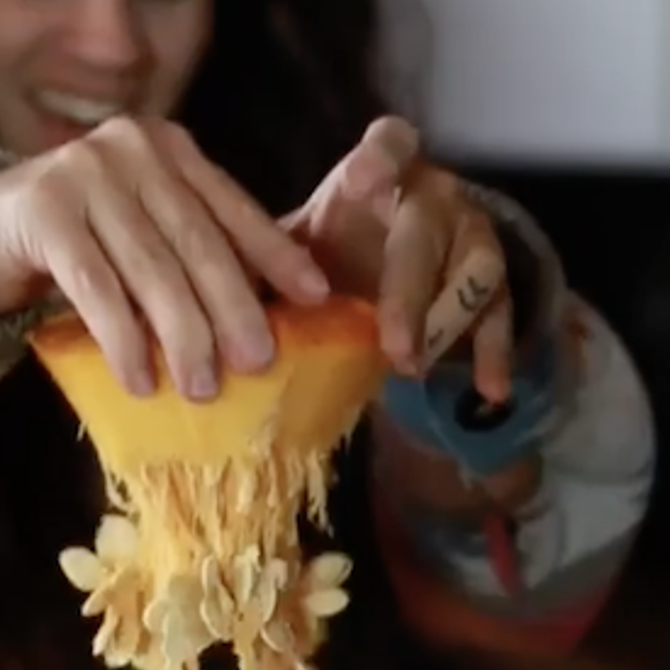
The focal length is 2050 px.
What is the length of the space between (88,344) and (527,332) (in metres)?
0.26

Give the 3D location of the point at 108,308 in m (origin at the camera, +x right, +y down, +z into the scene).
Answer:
(-0.06, -0.01, 0.58)

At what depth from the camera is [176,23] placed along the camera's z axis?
39.0 inches

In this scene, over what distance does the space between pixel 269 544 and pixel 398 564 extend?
0.34 m

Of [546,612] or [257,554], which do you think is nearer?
[257,554]

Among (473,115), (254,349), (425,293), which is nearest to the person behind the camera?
(254,349)

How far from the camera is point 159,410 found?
1.88ft

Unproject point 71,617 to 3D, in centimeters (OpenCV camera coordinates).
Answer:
(-11, 12, 89)

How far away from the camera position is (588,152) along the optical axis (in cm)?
207

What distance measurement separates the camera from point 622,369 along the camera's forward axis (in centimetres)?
92

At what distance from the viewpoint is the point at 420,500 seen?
2.92 feet

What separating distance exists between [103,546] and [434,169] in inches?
7.9

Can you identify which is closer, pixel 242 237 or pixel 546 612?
pixel 242 237

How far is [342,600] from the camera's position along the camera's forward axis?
1.99 feet

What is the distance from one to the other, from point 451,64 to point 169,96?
1259 mm

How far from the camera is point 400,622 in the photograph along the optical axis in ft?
3.12

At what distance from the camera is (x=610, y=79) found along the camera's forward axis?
2037mm

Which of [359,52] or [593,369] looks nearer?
[593,369]

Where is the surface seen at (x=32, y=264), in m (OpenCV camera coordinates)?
(-0.09, -0.02, 0.60)

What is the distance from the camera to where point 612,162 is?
2.05 meters

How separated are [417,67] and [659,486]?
2.23 ft

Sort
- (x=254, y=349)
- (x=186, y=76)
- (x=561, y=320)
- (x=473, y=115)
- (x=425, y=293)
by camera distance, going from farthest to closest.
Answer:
(x=473, y=115)
(x=186, y=76)
(x=561, y=320)
(x=425, y=293)
(x=254, y=349)

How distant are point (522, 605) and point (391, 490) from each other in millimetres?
86
